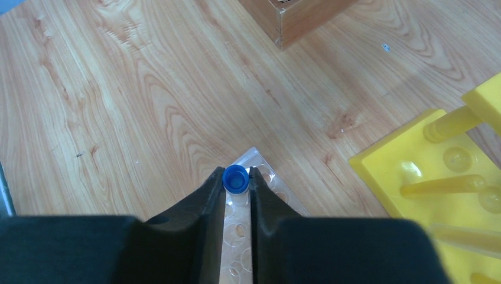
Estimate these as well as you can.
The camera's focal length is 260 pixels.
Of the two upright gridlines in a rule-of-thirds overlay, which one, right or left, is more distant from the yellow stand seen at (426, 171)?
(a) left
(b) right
a

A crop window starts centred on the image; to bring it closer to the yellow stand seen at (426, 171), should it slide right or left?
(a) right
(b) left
a

